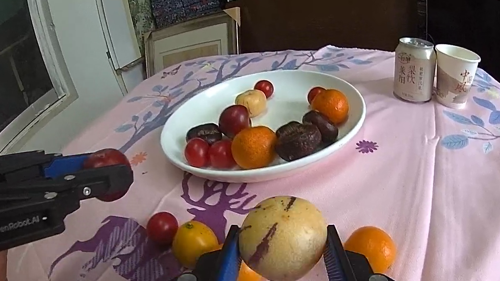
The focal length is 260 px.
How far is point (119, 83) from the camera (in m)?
1.23
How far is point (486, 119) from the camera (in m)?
0.28
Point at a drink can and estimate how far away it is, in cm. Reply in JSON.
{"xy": [415, 53], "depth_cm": 29.9}
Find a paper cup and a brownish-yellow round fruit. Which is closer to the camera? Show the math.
Paper cup: pixel (456, 63), depth ≈ 27.0 cm
Brownish-yellow round fruit: pixel (283, 234), depth ≈ 9.9 cm
Depths: 9.9 < 27.0
Closer: brownish-yellow round fruit
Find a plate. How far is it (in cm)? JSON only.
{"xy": [287, 104], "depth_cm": 36.5}
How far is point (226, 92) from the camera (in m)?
0.40
